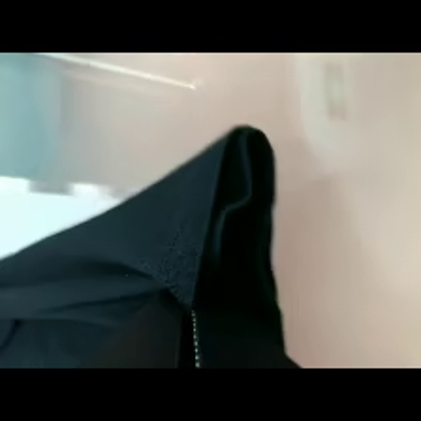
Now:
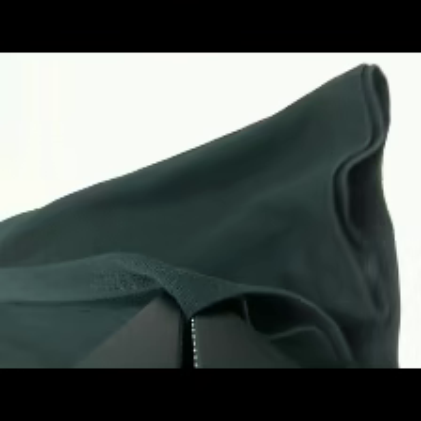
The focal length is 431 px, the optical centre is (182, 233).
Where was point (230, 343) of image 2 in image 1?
on the gripper
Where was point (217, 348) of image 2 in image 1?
on the gripper
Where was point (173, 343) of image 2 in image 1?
on the gripper
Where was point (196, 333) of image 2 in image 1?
on the gripper
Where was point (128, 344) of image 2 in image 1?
on the gripper
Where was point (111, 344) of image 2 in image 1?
on the gripper
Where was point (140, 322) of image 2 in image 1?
on the gripper
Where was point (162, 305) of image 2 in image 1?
on the gripper
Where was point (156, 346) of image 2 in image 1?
on the gripper
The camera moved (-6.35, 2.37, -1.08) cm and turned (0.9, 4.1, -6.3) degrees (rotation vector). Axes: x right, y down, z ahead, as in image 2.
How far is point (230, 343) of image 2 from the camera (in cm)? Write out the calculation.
Same point in image 1: it moves with the camera, so can't triangulate
Depth ≈ 11.1 cm
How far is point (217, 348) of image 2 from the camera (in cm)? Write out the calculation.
Same point in image 1: it moves with the camera, so can't triangulate
Depth ≈ 10.9 cm
